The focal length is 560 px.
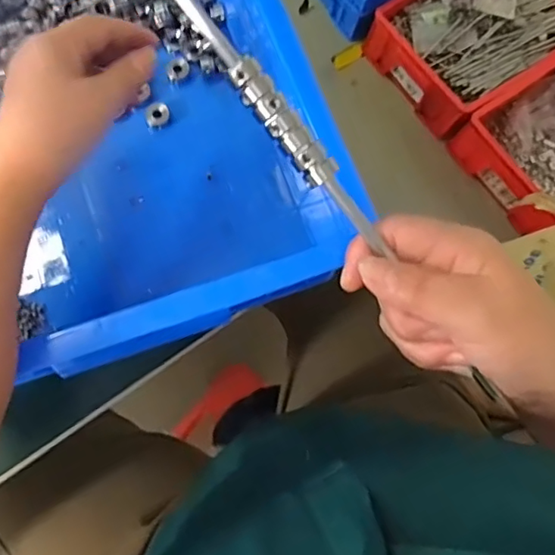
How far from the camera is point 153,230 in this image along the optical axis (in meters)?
0.42

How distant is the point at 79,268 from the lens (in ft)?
1.35

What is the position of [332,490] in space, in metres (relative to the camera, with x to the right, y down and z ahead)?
(0.023, 0.095, 0.277)

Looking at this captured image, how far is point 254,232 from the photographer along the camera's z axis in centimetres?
43.1

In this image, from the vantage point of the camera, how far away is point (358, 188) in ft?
1.11

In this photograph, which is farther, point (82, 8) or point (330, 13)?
point (330, 13)

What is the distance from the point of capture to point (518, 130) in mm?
1334

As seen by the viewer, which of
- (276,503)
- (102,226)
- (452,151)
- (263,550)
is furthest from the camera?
(452,151)

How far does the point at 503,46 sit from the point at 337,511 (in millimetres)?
1297

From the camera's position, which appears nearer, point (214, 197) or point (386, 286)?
point (386, 286)

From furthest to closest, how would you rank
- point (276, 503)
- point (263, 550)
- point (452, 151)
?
1. point (452, 151)
2. point (276, 503)
3. point (263, 550)

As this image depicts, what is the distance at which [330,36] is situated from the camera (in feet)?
4.52

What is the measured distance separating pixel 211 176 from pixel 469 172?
1.01m

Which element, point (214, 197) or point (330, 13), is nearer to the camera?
point (214, 197)

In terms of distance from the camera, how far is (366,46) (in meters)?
1.32

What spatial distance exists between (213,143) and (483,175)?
39.24 inches

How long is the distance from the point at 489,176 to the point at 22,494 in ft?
3.58

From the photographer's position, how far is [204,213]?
431 millimetres

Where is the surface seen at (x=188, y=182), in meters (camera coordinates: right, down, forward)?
(-0.071, -0.075, 0.431)

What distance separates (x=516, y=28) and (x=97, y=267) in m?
1.23

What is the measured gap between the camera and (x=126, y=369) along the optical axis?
1.322 feet

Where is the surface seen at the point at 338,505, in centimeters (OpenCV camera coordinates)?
(2.5, 9.7, 26.7)

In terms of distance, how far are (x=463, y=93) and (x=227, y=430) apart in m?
0.92
